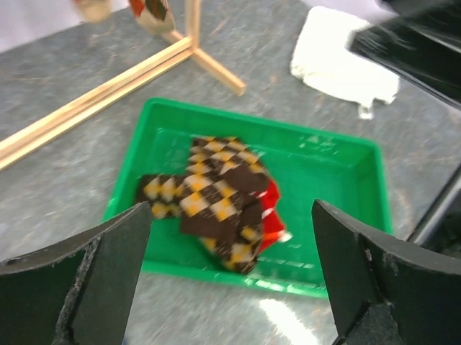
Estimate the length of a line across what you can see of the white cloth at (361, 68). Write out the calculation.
True size ≈ 23.6 cm
Edge pixels: (301, 32), (397, 89)
Size in pixels = sqrt((397 - 301)^2 + (89 - 32)^2) = 112 px
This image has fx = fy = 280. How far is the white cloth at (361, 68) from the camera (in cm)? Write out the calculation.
Distance from the camera = focal length * true size / size in pixels = 280 * 23.6 / 112 = 59.0 cm
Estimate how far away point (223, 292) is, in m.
0.370
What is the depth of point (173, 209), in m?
0.381
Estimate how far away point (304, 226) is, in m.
0.426
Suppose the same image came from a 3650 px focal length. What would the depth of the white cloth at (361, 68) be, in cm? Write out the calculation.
Distance from the camera = focal length * true size / size in pixels = 3650 * 23.6 / 112 = 769.1 cm
